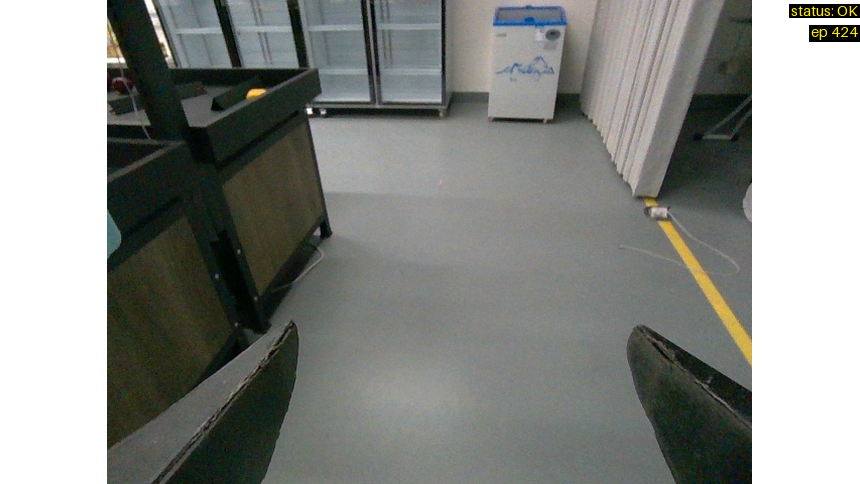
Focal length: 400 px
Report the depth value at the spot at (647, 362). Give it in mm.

~91 mm

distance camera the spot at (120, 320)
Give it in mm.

~803 mm

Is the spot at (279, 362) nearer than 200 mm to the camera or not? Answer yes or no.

yes

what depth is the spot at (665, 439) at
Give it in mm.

~85 mm

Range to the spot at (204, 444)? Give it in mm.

~65 mm

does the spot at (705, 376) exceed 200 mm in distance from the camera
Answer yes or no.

no

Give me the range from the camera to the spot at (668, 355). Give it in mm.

~84 mm

